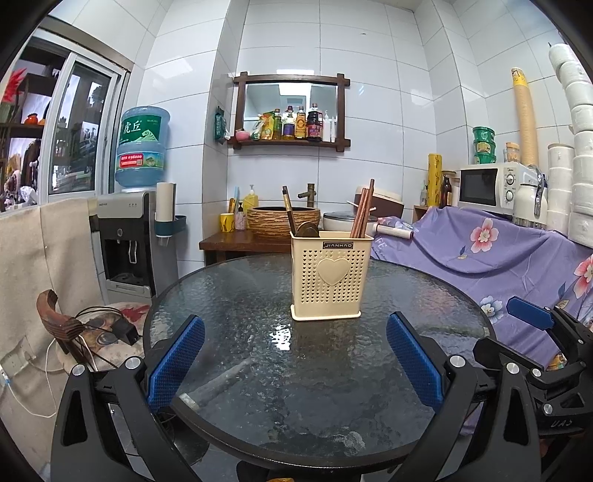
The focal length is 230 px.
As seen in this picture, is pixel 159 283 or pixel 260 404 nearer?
pixel 260 404

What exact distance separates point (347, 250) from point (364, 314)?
150mm

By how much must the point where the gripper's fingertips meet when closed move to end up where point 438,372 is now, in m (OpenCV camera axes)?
(0.051, 0.009, -0.069)

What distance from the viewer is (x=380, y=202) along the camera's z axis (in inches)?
47.09

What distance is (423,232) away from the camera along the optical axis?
1.03 metres

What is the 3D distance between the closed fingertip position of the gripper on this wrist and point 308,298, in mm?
275

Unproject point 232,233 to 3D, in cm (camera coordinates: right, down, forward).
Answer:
(-35.7, -8.8, 123.7)

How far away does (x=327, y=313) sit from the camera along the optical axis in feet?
1.35

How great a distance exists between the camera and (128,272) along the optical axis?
869 millimetres

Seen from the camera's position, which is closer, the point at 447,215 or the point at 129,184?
the point at 129,184

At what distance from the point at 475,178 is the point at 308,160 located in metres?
1.03

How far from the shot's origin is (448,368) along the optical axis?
61 mm

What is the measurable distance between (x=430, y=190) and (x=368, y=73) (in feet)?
3.12

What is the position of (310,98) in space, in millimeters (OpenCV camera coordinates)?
(91, -1011, 1285)

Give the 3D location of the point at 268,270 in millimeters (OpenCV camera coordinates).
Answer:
(-84, 63, 689)

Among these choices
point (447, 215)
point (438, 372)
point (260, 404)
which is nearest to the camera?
point (438, 372)

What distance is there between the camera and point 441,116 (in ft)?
3.92

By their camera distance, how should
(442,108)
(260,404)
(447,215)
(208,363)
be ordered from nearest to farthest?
(260,404), (208,363), (447,215), (442,108)

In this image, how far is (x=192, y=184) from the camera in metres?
1.02

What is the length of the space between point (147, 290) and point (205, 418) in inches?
34.06

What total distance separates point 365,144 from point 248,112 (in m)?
0.82

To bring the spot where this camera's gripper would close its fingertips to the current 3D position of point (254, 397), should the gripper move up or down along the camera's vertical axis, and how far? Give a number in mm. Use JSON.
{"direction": "down", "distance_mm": 142}

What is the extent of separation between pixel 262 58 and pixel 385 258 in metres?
1.57

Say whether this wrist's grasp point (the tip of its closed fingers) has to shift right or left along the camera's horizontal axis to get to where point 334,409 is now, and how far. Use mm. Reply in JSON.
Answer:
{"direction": "right", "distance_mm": 44}

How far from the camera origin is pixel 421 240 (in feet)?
3.12

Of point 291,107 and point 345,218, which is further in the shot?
point 291,107

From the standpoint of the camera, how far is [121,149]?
73.2 centimetres
